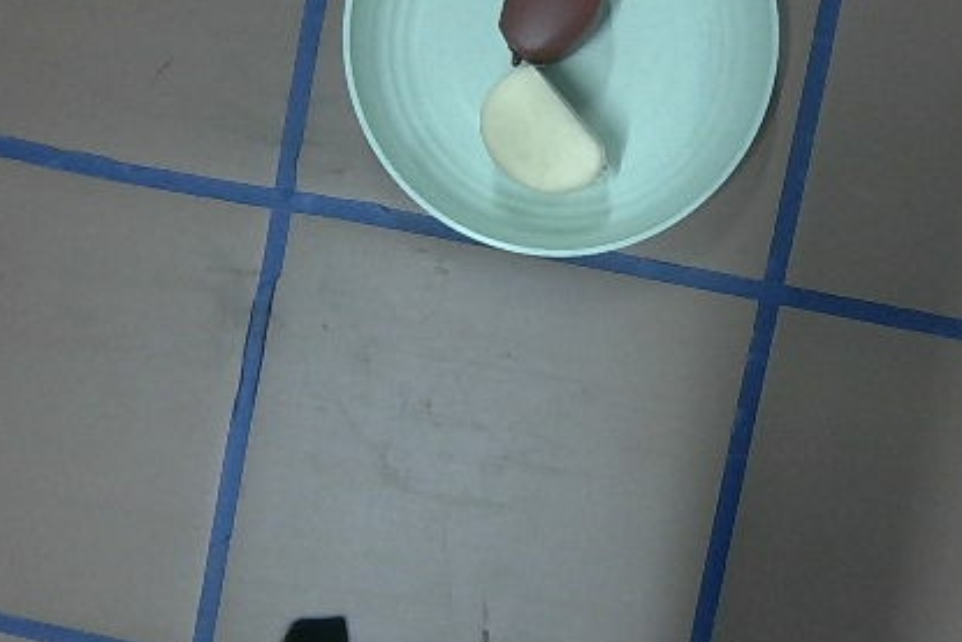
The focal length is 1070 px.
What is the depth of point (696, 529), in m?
0.522
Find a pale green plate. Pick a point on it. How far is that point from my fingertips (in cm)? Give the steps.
Where the fingertips would meet: at (671, 638), depth ~ 16.0 cm
Pale green plate: at (671, 75), depth ~ 51.3 cm
Forward = object depth - fingertip depth = 51.3 - 16.0 = 35.3 cm
Right of the fingertips ~ 2.6 cm
Down from the fingertips ~ -14.1 cm
Distance = sqrt(forward**2 + right**2 + down**2) = sqrt(35.3**2 + 2.6**2 + (-14.1)**2) = 38.1 cm
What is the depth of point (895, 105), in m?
0.510
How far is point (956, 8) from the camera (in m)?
0.507
